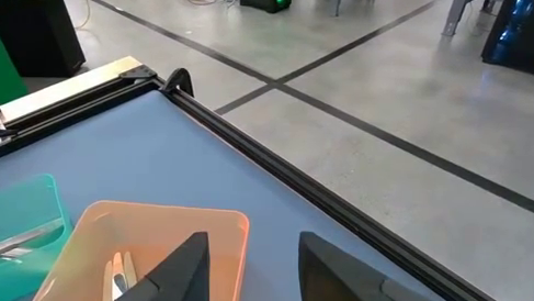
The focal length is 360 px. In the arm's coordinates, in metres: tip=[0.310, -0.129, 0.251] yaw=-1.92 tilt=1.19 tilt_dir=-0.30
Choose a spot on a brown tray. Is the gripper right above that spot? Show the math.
Brown tray: at (137, 267)
Going straight down, the gripper lands: below the image
Error right in the image ≈ -0.134 m
Error up in the image ≈ 0.182 m
Image right, in the arm's axes = (cos(yaw), sin(yaw)) = (cos(-1.92), sin(-1.92)) = (-0.342, -0.940)
Image up, in the arm's axes = (-sin(yaw), cos(yaw)) = (0.940, -0.342)
Move = error right × image right + error up × image up = -0.134 × (-0.342, -0.940) + 0.182 × (0.940, -0.342) = (0.217, 0.064) m
New position = tip + move = (0.310, -0.129) + (0.217, 0.064) = (0.527, -0.065) m
Distance to move = √(0.217² + 0.064²) = 0.226 m
Lined up (within 0.02 m)? 0.226 ≥ 0.02, so no
